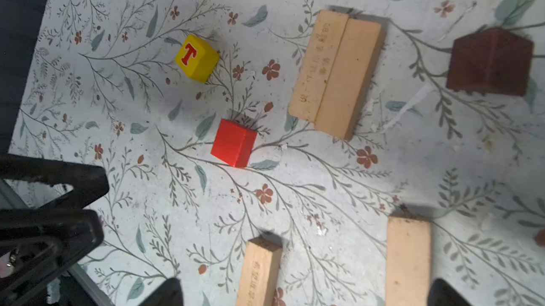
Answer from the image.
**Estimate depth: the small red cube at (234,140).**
0.231 m or so.

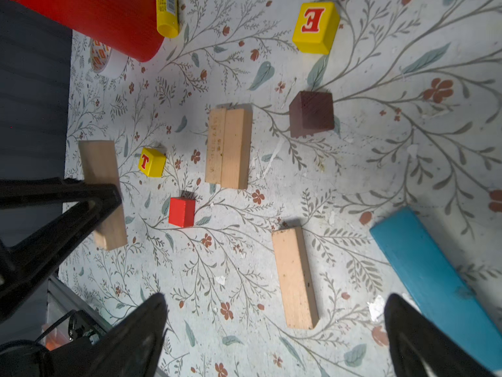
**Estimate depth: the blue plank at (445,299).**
0.130 m or so.

